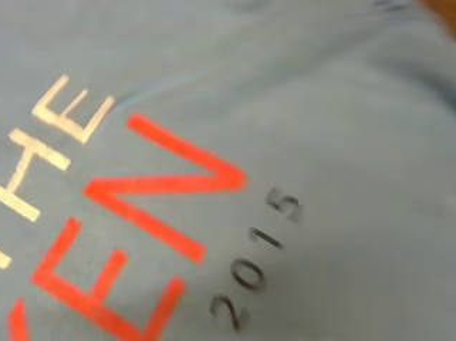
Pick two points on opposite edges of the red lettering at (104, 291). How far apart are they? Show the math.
Actual span ≈ 2.9 cm
Opposite edges: (89, 319), (126, 255)
Span in the image = √((126 − 89)² + (319 − 255)²) = 74 px
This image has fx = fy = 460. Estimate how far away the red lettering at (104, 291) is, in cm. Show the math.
Depth = focal length × actual span ÷ span in the image = 460 × 2.9 ÷ 74 = 18.0 cm
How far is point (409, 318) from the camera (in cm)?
17.5
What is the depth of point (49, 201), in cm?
19.2
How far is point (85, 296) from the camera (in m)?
0.183
